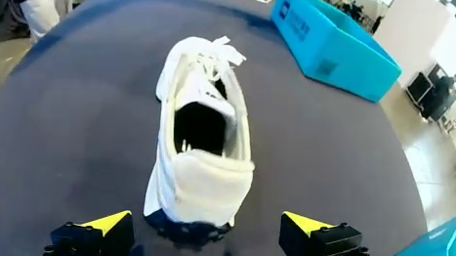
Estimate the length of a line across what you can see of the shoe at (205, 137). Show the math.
True size: about 7.2 cm
Opposite edges: (159, 133), (249, 142)
Size in pixels = sqrt((249 - 159)^2 + (142 - 133)^2) = 90 px
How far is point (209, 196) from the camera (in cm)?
11.4
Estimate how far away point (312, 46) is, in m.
0.380
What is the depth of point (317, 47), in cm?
36.3
